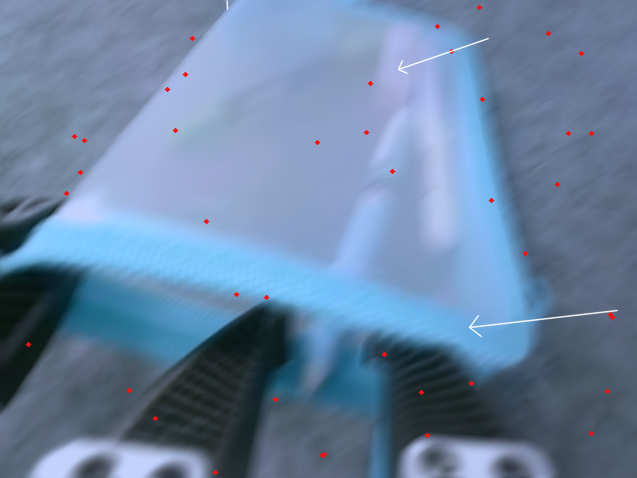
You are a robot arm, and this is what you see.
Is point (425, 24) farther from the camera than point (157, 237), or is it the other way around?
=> point (425, 24)
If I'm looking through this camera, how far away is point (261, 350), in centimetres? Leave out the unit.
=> 10.7
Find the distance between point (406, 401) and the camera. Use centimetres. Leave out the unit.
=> 9.2
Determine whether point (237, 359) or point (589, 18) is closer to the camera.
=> point (237, 359)
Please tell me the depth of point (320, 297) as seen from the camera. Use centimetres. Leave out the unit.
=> 10.0
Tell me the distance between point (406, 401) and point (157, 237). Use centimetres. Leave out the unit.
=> 6.4
